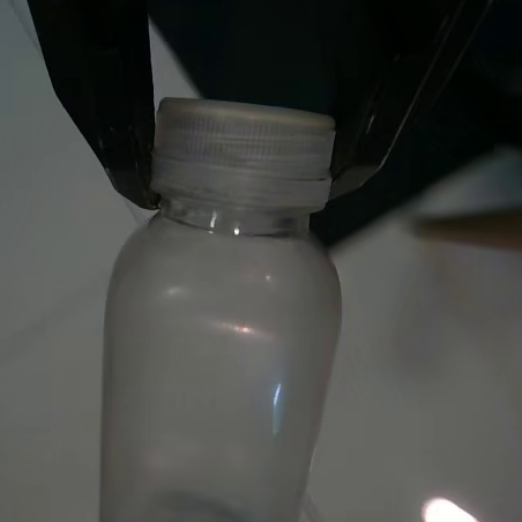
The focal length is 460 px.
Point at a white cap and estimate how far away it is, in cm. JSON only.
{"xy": [223, 153], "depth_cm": 7.8}
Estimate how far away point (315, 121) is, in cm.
7.8
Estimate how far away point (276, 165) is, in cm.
7.8
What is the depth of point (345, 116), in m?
0.080
